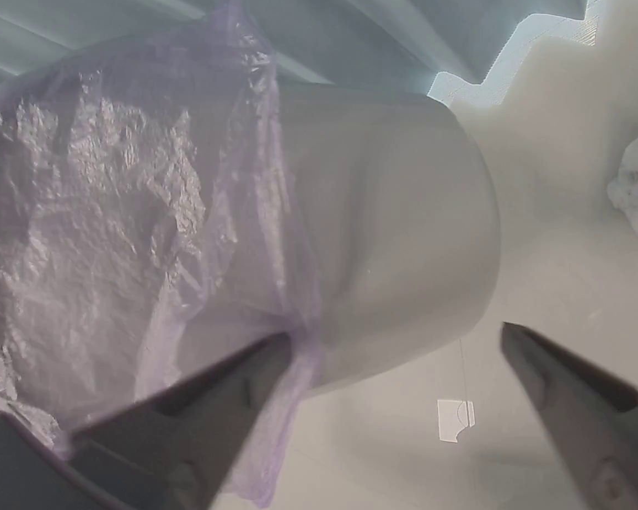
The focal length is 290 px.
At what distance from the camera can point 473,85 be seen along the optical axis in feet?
1.525

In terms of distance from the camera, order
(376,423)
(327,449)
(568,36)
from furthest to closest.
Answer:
1. (327,449)
2. (376,423)
3. (568,36)

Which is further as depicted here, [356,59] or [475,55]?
[356,59]

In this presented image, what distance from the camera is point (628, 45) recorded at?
0.592 ft

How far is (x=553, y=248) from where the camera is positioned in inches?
11.84

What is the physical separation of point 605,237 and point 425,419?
1.329 ft

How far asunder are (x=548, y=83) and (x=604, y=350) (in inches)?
16.82

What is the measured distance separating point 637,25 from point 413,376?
0.723 metres

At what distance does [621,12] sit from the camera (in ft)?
0.575

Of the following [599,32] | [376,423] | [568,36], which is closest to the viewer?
[599,32]

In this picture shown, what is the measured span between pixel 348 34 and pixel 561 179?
44.3cm

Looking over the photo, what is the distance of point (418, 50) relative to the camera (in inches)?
17.49

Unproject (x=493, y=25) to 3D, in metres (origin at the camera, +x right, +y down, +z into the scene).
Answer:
(0.291, -0.401, 0.331)

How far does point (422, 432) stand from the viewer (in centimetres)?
44.7

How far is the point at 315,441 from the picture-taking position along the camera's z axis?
72.3cm

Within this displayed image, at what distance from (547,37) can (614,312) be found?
49.8 cm

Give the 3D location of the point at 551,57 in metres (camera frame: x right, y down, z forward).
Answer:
(0.394, -0.337, 0.305)

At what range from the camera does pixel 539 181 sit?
327 mm

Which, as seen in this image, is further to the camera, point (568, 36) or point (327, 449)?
point (327, 449)

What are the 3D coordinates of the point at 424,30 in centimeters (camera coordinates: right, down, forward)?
(14.7, -34.5, 33.1)

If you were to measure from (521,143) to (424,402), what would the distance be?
18.74 inches

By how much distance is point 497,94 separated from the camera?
40.8 centimetres

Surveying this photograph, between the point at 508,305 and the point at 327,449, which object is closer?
the point at 508,305
